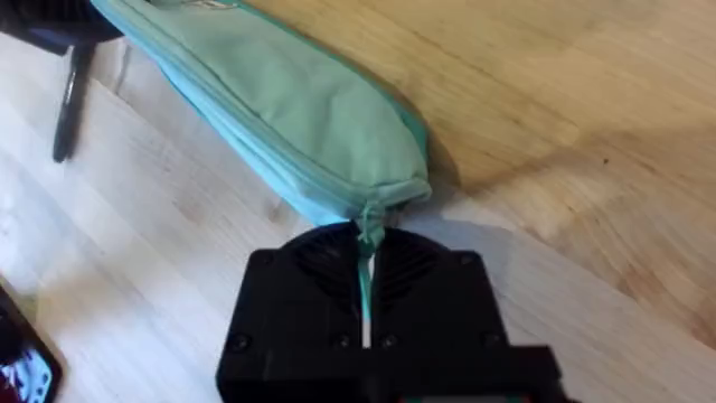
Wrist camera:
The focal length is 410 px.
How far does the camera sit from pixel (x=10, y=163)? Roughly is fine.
45 centimetres.

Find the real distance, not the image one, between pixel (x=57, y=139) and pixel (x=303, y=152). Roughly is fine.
33 centimetres.

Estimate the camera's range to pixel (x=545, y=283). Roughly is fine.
22 centimetres.

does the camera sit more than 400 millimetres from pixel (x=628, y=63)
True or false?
False.

